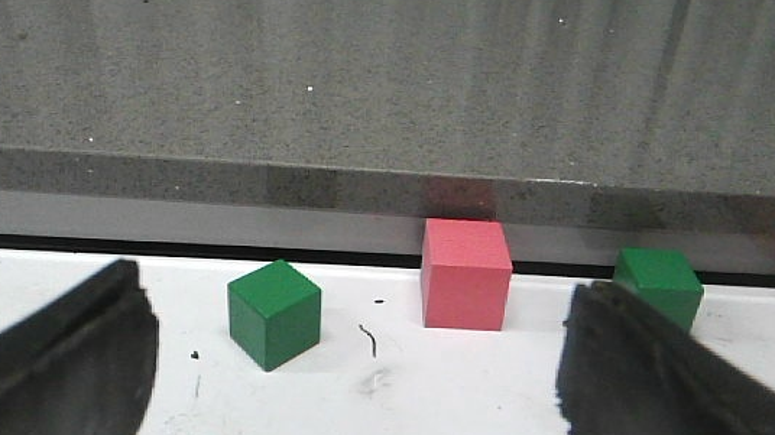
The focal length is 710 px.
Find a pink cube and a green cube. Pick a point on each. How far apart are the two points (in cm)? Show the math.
Pink cube: at (466, 255), depth ≈ 53.1 cm
Green cube: at (273, 304), depth ≈ 48.7 cm
Difference across the image ≈ 14.0 cm
Depth difference = 53.1 - 48.7 = 4.4 cm
Distance = √(difference across the image² + depth difference²) = √(14.0² + 4.4²) = 14.7 cm
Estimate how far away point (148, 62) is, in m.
0.727
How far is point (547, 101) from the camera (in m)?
0.704
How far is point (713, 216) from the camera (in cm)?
58.1
